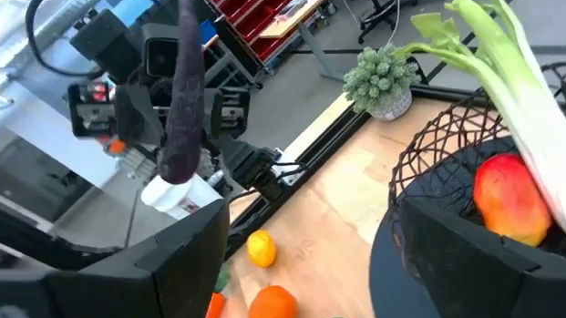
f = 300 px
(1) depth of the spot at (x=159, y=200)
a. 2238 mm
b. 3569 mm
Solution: a
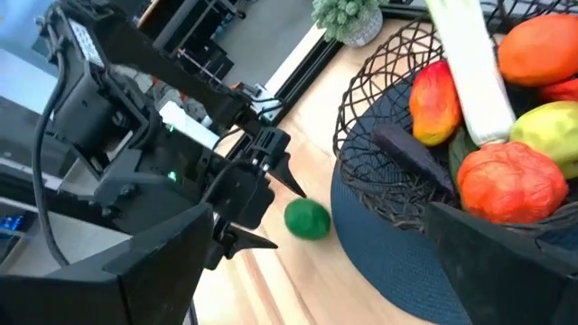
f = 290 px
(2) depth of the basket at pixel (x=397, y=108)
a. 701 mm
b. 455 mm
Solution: b
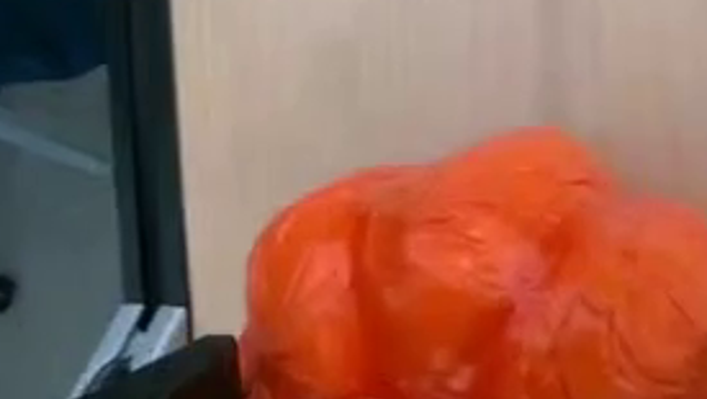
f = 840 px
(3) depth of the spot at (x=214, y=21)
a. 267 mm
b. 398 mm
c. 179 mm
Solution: c
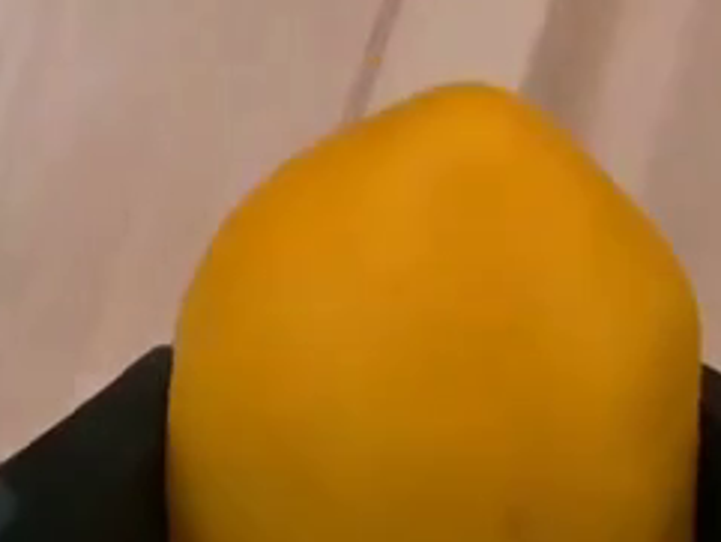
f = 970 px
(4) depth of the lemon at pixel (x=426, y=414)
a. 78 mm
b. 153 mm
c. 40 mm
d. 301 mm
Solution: a
